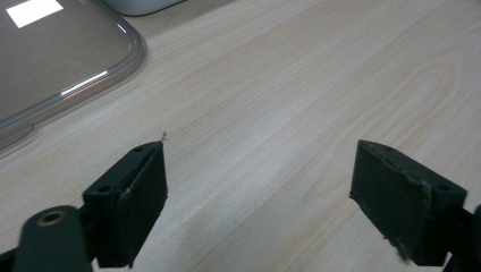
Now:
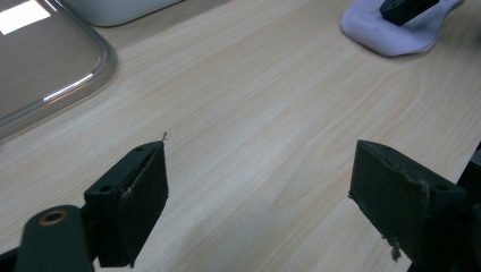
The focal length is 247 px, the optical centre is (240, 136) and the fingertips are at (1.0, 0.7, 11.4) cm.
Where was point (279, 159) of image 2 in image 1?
[311, 150]
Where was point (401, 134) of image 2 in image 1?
[435, 129]
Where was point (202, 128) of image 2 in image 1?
[233, 117]
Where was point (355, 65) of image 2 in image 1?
[386, 57]
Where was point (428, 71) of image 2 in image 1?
[463, 65]
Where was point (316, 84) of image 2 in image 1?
[346, 77]
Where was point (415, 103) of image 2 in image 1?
[450, 97]
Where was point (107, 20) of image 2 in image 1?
[135, 9]
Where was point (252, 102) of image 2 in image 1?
[282, 93]
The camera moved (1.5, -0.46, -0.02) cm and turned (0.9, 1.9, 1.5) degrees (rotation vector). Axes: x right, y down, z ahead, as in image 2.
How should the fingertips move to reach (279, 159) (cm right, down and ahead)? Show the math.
Match in image 1: (311, 150)
Lens distortion: small
Corrected for the turn = (311, 150) rotated by (-0.9, -1.9, -1.5) degrees = (303, 152)
Parallax in x = 303 - 279 = 24 px
Pixels from centre = 303 - 240 = 63 px
Depth = (focal length · move right - pixels from centre · move ahead) / parallax = (247 · 1.5 - 63 · (-0.02)) / 24 = (370.5 - (-1.26)) / 24 = 371.76 / 24 = 15.5 cm
Right of the camera = (x - centre x) · depth / focal length = (279 - 240) · 15.5 / 247 = 2.4 cm
Down from the camera = (y - centre y) · depth / focal length = (159 - 136) · 15.5 / 247 = 1.4 cm
From the fingertips = (right, down, depth) - fingertips = (2.4, 1.4, 15.5) - (1.0, 0.7, 11.4) = (1.4, 0.7, 4.1) cm
Would the fingertips close on that exact spot? no
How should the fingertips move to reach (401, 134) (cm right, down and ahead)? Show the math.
Match in image 1: (435, 129)
Lens distortion: small
Corrected for the turn = (435, 129) rotated by (-0.9, -1.9, -1.5) degrees = (422, 128)
Parallax in x = 422 - 401 = 21 px
Pixels from centre = 422 - 240 = 182 px
Depth = (focal length · move right - pixels from centre · move ahead) / parallax = (247 · 1.5 - 182 · (-0.02)) / 21 = (370.5 - (-3.64)) / 21 = 374.14 / 21 = 17.8 cm
Right of the camera = (x - centre x) · depth / focal length = (401 - 240) · 17.8 / 247 = 11.6 cm
Down from the camera = (y - centre y) · depth / focal length = (134 - 136) · 17.8 / 247 = -0.1 cm
From the fingertips = (right, down, depth) - fingertips = (11.6, -0.1, 17.8) - (1.0, 0.7, 11.4) = (10.6, -0.8, 6.4) cm
Would the fingertips close on that exact spot? no
